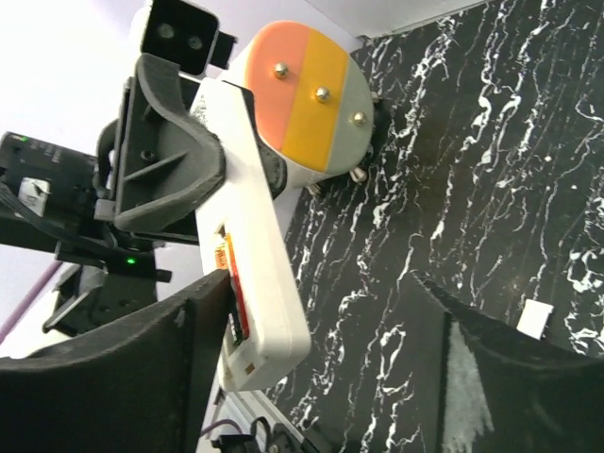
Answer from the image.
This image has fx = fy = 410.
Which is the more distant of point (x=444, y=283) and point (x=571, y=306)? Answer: I think point (x=444, y=283).
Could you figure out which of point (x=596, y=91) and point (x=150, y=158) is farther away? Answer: Looks like point (x=596, y=91).
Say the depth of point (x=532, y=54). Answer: It's 49.3 cm away.
